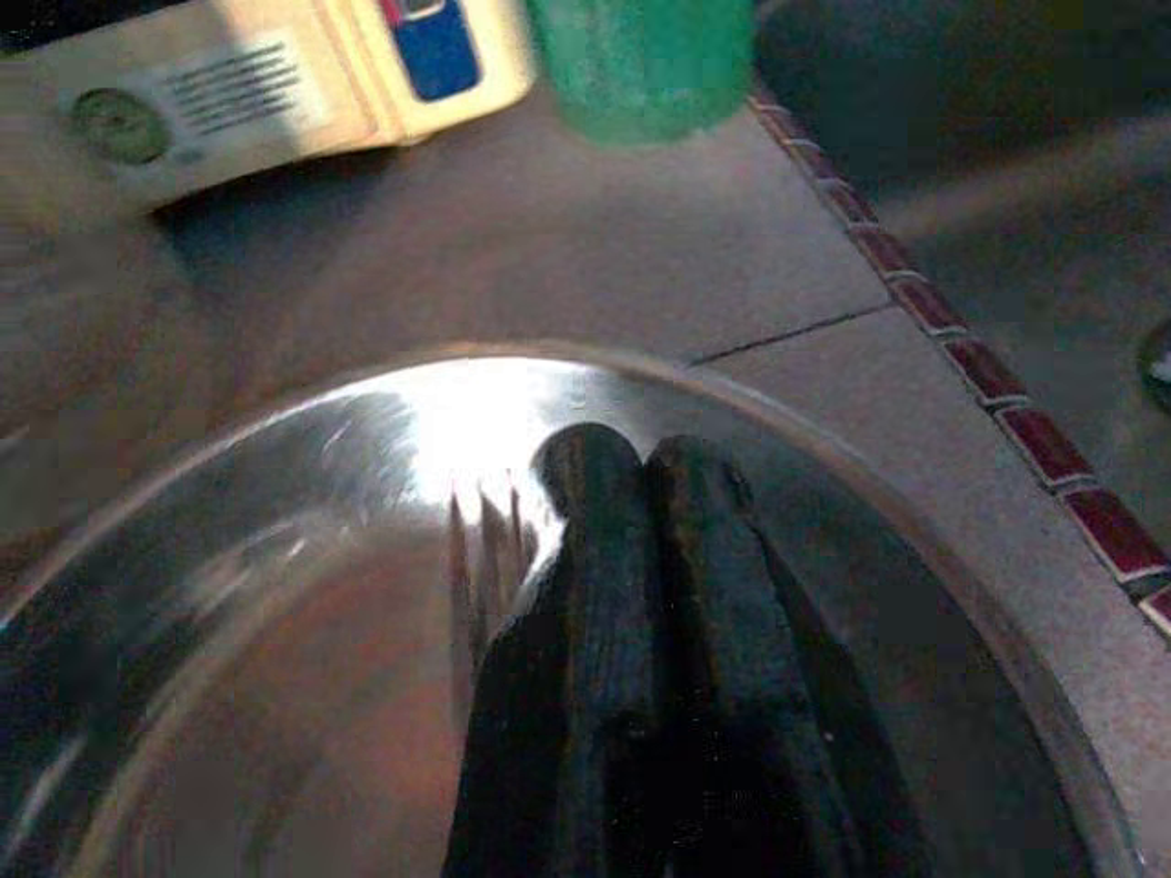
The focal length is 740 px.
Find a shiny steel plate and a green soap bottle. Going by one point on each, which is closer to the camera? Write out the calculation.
Shiny steel plate: at (275, 602), depth ≈ 14.7 cm
Green soap bottle: at (641, 64), depth ≈ 19.8 cm
Compare the depths: 14.7 < 19.8
Answer: shiny steel plate
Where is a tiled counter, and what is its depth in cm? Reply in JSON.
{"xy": [604, 236], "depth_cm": 19.6}
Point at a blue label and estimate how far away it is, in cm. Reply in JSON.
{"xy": [436, 52], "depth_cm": 18.7}
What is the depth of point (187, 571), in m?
0.142
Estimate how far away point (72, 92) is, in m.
0.173
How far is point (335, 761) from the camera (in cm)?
13.1
